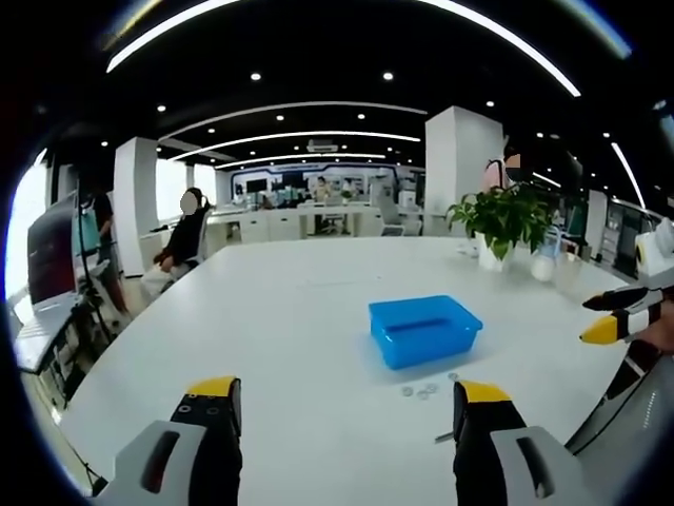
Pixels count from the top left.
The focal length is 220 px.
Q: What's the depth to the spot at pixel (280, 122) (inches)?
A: about 135.0 inches
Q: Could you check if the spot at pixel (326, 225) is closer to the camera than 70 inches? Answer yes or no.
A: no
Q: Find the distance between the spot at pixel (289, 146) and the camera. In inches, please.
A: about 175.5 inches
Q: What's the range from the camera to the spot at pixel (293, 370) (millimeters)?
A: about 302 millimeters
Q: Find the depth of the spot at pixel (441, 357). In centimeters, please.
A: about 31.9 centimeters
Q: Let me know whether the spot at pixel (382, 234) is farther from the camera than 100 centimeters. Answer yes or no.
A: yes
